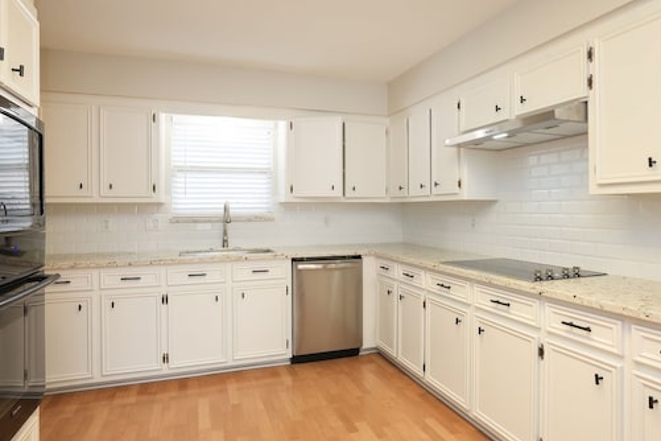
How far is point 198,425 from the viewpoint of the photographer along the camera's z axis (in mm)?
2661

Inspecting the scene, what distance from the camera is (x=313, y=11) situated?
274 centimetres

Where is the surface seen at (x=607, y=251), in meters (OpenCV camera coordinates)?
(1.60, 0.18, 2.35)

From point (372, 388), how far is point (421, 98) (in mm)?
2511

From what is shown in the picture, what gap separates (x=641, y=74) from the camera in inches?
72.5

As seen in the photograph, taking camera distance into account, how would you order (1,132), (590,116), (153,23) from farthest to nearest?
(153,23), (590,116), (1,132)

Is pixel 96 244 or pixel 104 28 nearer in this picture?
pixel 104 28

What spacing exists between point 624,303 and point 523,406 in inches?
33.6

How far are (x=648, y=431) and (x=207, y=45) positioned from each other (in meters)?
3.59

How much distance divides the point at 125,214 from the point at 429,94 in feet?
9.63

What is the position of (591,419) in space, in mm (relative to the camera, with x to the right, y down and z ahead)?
(1137, 861, 1796)

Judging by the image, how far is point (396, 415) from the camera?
2.76 metres

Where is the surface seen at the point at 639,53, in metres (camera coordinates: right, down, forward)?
(1.43, -0.77, 1.85)

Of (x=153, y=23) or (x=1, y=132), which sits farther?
(x=153, y=23)

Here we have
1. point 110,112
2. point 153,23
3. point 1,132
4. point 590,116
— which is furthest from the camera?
point 110,112

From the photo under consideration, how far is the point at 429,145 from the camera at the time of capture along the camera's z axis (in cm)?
359

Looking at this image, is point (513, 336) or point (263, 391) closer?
point (513, 336)

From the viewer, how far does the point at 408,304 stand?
3.38 m

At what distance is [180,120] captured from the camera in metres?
3.91

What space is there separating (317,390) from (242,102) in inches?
103

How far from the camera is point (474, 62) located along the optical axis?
299 centimetres

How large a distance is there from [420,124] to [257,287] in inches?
81.0

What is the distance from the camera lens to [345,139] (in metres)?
4.15
